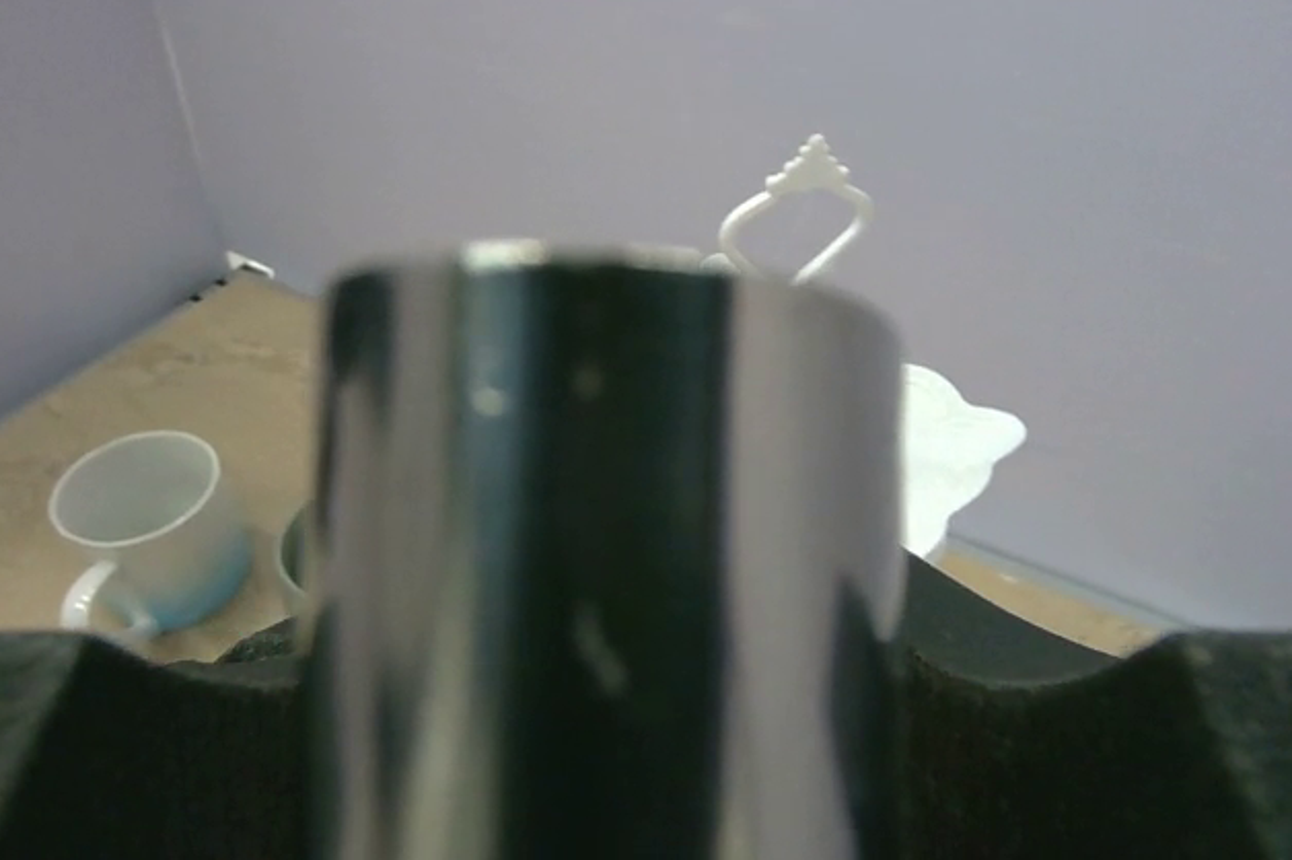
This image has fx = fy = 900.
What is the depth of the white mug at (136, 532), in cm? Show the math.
True size ≈ 11.5 cm
Endpoints: (102, 446), (175, 628)
Size in pixels = √((175 − 102)² + (628 − 446)²) = 196 px
Depth = focal length × true size / size in pixels = 900 × 11.5 / 196 = 52.8 cm
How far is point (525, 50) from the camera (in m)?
0.585
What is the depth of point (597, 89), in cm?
57.8
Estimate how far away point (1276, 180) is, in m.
0.436
